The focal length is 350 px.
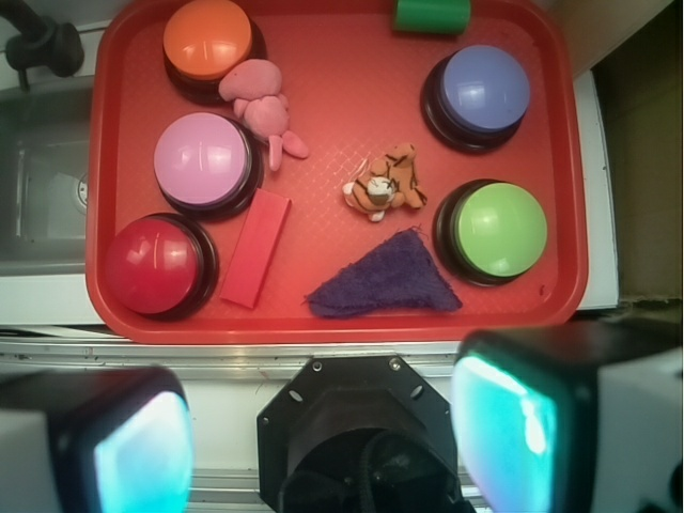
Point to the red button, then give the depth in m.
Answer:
(155, 263), 0.251 m

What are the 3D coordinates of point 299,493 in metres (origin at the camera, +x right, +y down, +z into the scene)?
(-0.014, 0.129, 0.190)

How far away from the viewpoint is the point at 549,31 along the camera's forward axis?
28.8cm

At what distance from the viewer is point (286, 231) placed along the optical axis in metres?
0.290

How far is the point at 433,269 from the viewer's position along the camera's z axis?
0.276 metres

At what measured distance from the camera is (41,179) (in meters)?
0.303

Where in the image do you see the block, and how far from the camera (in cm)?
(257,249), 27.5 cm

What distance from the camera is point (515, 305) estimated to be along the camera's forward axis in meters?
0.290

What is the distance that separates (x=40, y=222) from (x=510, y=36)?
457 millimetres

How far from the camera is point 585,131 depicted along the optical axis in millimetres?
306

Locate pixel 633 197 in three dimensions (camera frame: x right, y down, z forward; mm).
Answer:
(280, -58, 296)

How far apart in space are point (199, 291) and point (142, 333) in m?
0.057

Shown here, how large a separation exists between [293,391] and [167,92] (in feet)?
0.878

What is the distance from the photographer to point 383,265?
0.272 metres

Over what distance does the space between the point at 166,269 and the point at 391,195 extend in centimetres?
17.3

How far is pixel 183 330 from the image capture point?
272 mm
